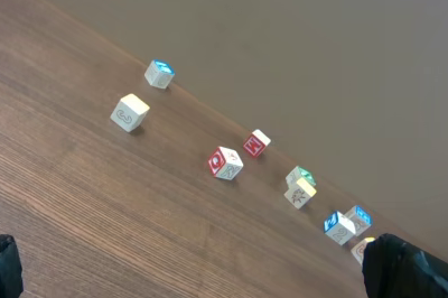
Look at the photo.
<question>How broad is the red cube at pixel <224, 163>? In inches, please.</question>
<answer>1.7 in</answer>
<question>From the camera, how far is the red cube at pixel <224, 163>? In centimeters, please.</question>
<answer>46.0 cm</answer>
